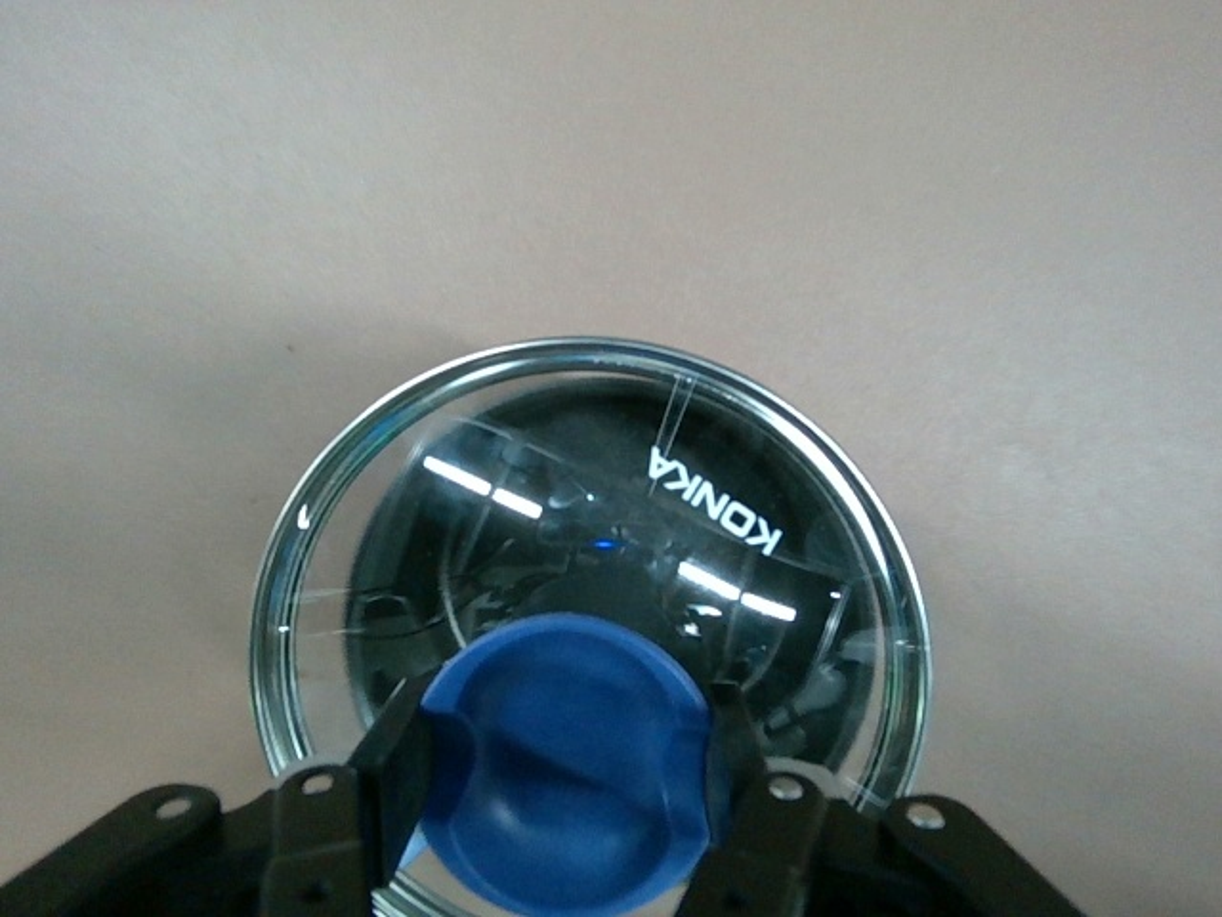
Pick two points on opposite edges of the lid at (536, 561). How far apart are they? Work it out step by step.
Physical span: about 16.6 cm
Edge pixels: (269, 544), (917, 586)
Span in pixels = sqrt((917 - 269)^2 + (586 - 544)^2) = 649 px
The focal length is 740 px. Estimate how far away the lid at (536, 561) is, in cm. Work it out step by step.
Depth = focal length * physical span / span in pixels = 740 * 16.6 / 649 = 18.9 cm
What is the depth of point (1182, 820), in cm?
32.0
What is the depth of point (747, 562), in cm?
19.0
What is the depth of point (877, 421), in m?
0.31
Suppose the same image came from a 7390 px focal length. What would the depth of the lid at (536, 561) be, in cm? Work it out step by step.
Depth = focal length * physical span / span in pixels = 7390 * 16.6 / 649 = 189.0 cm
